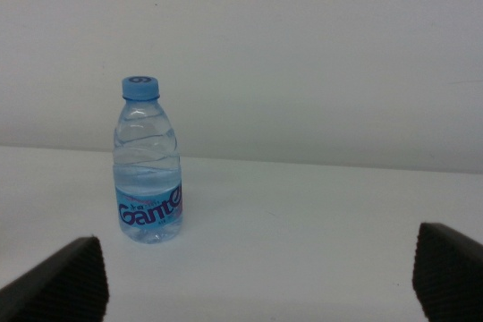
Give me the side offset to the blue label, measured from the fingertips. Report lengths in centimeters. left: 10.4
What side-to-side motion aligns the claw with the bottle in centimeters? left: 10.3
